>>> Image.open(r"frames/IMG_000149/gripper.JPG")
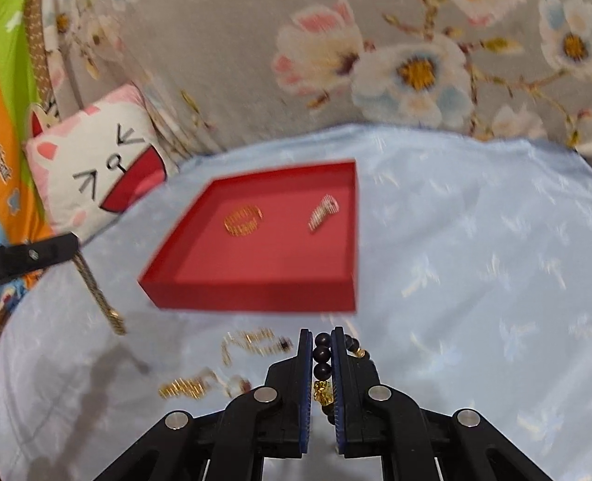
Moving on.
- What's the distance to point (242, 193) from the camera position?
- 481 mm.
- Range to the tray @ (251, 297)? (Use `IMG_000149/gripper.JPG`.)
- 270 mm.
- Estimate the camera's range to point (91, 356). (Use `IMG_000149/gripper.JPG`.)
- 279 mm.
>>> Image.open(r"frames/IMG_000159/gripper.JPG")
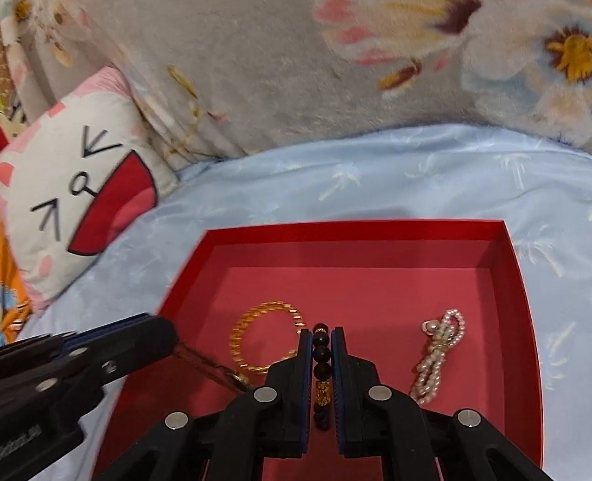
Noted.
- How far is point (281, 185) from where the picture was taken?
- 322 mm.
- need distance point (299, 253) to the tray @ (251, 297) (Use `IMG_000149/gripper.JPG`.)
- 98 mm.
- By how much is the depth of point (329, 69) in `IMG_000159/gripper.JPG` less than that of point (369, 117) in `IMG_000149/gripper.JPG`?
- 233 mm.
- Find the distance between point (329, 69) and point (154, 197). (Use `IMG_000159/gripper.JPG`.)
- 326 mm.
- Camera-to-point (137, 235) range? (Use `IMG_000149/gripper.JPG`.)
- 495 mm.
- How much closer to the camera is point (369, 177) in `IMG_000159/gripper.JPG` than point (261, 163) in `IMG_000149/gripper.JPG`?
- 265 mm.
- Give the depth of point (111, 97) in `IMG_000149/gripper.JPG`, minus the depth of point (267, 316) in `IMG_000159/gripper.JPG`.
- 355 mm.
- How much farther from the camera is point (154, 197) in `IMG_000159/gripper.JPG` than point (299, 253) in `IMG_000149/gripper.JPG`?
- 80 mm.
